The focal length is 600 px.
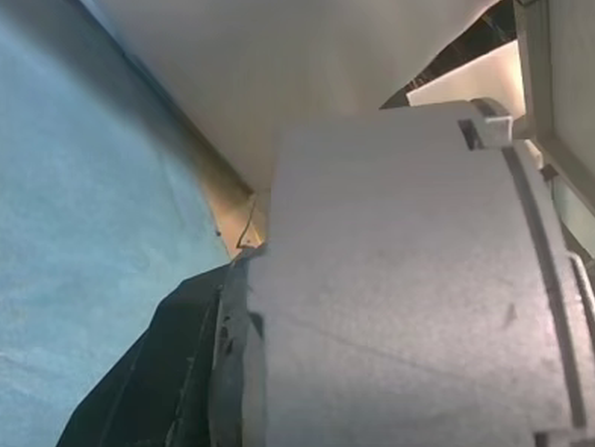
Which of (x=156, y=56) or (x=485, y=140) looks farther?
(x=156, y=56)

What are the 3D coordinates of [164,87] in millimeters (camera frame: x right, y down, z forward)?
(-144, -148, 653)

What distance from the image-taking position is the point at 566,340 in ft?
0.21

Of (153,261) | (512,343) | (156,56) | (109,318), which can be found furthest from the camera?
(156,56)

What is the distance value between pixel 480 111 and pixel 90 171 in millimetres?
311

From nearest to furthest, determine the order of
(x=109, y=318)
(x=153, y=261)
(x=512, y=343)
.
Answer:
(x=512, y=343) < (x=109, y=318) < (x=153, y=261)

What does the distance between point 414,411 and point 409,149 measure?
3.4 centimetres

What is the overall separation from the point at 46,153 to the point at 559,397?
30.9 cm

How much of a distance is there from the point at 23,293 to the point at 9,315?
1.6cm

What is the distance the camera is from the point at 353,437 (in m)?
0.06

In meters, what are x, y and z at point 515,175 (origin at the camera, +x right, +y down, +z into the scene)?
(0.027, -0.006, 0.074)

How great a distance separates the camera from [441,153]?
3.04 inches

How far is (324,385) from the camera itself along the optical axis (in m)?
0.06

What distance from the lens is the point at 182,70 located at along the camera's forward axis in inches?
25.44

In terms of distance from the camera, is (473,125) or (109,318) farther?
(109,318)

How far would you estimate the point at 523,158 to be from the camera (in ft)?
0.24

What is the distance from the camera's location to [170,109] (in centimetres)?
63.7

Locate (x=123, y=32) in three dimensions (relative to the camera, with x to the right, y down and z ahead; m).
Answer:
(-0.174, -0.191, 0.600)

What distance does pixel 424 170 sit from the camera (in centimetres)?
7.5

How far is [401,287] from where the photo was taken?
0.215ft

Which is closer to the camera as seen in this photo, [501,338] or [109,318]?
[501,338]

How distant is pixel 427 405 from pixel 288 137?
0.134ft
